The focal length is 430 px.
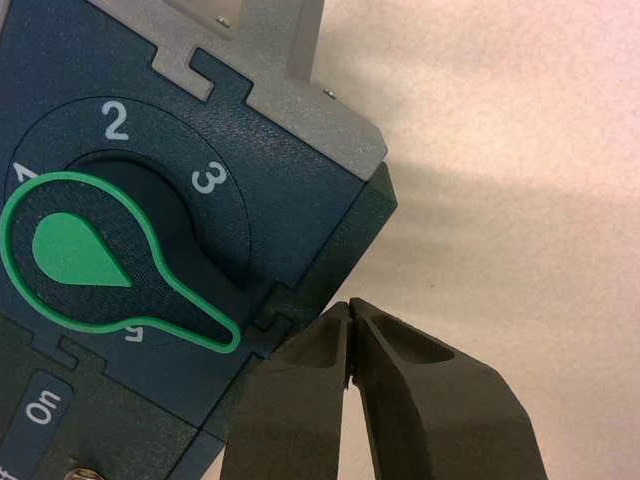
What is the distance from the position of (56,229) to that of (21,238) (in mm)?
13

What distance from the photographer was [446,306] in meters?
0.217

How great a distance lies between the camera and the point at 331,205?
12.1cm

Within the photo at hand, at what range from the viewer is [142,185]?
0.373ft

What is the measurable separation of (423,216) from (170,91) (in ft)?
0.427

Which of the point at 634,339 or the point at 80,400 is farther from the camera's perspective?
the point at 634,339

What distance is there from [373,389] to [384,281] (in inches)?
4.29

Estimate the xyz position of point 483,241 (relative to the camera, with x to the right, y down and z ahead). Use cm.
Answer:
(7.9, 0.1, 20.5)

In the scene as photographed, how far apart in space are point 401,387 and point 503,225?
0.476 feet

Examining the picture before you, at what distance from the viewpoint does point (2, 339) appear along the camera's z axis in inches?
5.78

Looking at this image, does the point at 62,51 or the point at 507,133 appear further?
the point at 507,133

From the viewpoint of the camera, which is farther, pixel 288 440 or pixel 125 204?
pixel 125 204

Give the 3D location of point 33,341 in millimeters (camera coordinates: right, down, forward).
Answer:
(-98, 35, 146)

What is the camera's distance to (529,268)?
206mm

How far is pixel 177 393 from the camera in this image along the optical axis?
0.146m

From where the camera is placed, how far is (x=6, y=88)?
0.392ft

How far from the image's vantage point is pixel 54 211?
0.362ft

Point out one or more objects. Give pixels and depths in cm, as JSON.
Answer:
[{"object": "green knob", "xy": [84, 251], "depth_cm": 11.2}]
